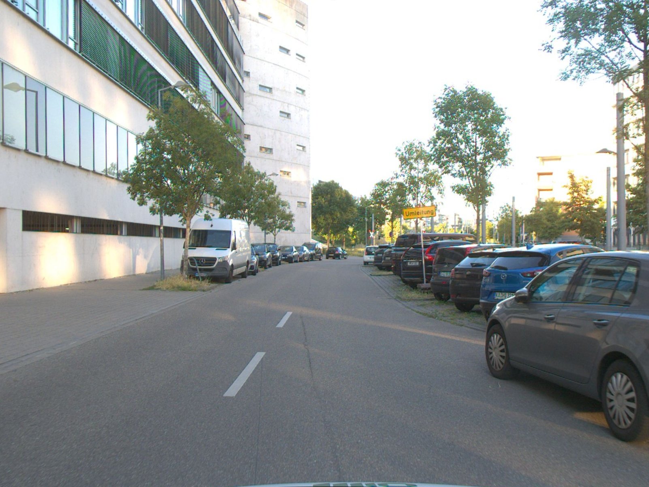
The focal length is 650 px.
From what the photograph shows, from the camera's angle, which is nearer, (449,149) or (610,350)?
(610,350)

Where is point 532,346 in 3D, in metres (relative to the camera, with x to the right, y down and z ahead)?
(2.19, 1.03, 6.87)

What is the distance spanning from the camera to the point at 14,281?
19034 mm

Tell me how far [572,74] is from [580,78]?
346 mm

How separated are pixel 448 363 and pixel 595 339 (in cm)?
304

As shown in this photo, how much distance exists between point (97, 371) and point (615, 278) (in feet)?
19.3

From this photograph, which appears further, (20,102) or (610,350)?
(20,102)

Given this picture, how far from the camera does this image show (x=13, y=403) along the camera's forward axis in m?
6.46

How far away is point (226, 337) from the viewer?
11.1m

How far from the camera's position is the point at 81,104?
23.9m

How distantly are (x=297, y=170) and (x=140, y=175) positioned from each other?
52.3m

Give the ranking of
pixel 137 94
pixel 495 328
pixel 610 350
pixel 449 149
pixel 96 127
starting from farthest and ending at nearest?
pixel 137 94 → pixel 96 127 → pixel 449 149 → pixel 495 328 → pixel 610 350

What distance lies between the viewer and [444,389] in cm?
704

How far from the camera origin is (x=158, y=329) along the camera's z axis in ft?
39.8

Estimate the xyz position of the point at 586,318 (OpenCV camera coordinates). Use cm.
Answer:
(237, 65, 591)

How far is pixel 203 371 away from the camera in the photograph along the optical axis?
802 centimetres

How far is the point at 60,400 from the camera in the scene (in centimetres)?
660

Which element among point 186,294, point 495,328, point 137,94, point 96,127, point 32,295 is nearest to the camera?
point 495,328

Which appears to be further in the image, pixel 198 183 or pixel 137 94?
pixel 137 94

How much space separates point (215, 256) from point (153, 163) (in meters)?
4.70

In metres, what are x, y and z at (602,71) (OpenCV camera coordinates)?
(4.87, -2.86, 11.40)

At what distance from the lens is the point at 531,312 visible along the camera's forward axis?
7.00 meters

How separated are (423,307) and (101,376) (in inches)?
422
